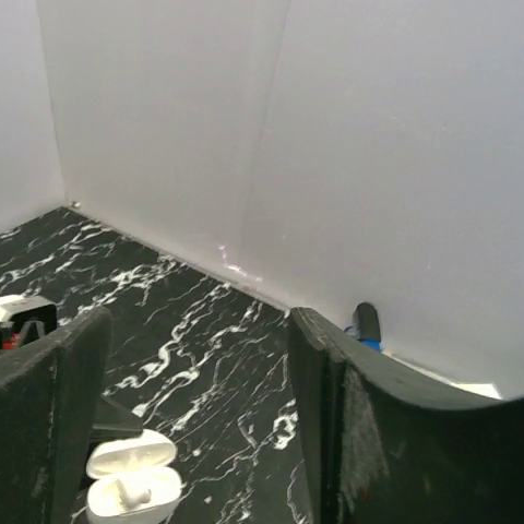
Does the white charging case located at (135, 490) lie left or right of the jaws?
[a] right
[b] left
[b]
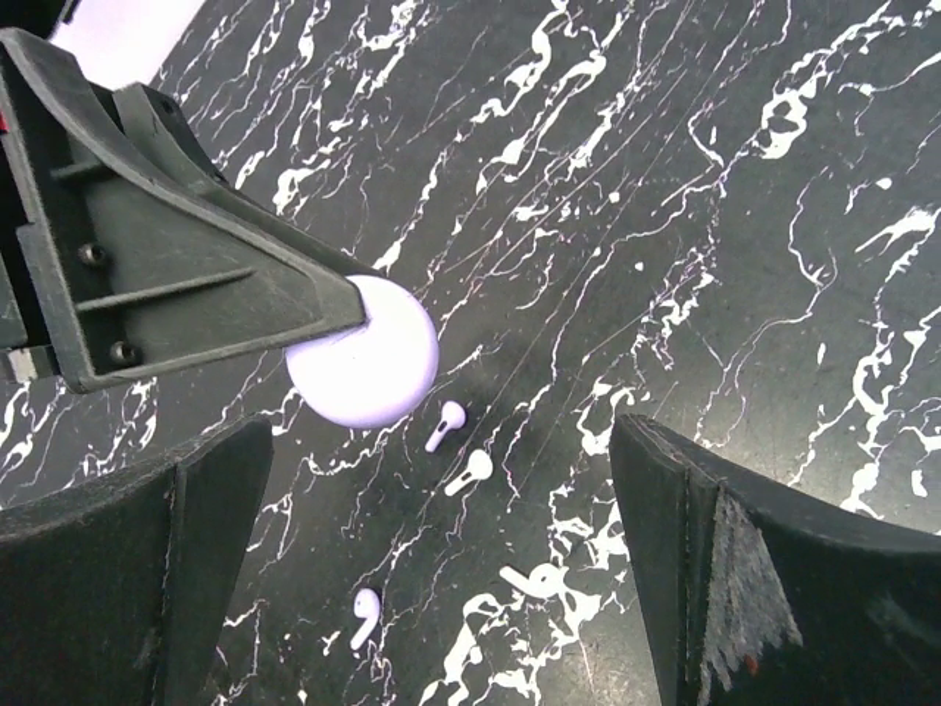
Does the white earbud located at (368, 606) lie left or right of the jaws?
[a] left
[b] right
[a]
